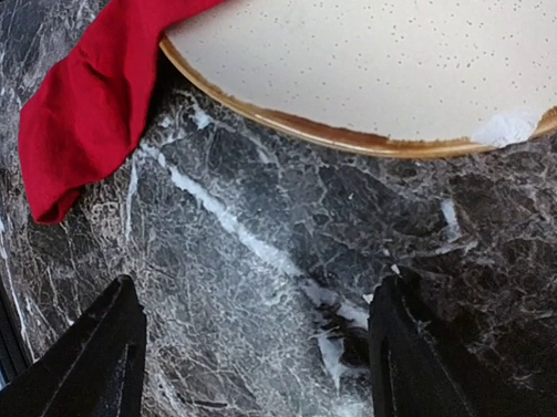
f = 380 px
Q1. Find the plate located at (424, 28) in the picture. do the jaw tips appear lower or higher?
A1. Lower

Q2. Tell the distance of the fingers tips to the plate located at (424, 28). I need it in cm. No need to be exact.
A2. Approx. 8 cm

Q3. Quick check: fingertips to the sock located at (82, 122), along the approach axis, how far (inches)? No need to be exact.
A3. Approx. 4 in

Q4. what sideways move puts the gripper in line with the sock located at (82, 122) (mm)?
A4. 85 mm to the left

